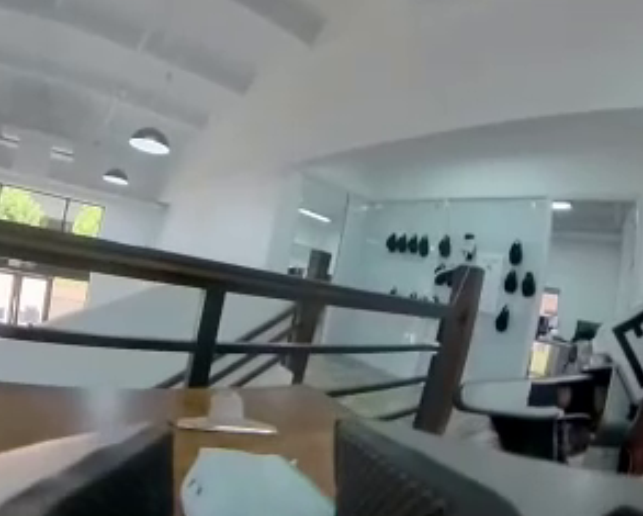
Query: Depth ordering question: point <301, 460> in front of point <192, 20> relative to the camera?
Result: Yep
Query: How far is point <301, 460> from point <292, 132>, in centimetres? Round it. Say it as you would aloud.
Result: Three hundred forty-three centimetres
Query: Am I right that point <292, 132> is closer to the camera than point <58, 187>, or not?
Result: Yep
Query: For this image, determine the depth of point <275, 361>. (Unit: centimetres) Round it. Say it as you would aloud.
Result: Two hundred eighty-two centimetres
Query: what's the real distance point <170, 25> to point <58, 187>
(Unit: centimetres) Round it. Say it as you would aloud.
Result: Three hundred forty-eight centimetres
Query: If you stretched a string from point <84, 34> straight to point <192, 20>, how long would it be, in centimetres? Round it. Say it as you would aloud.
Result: One hundred forty-three centimetres
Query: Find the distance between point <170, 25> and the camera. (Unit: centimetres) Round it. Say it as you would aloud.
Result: Three hundred nineteen centimetres
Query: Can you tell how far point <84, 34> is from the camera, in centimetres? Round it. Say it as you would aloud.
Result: Two hundred ninety-five centimetres
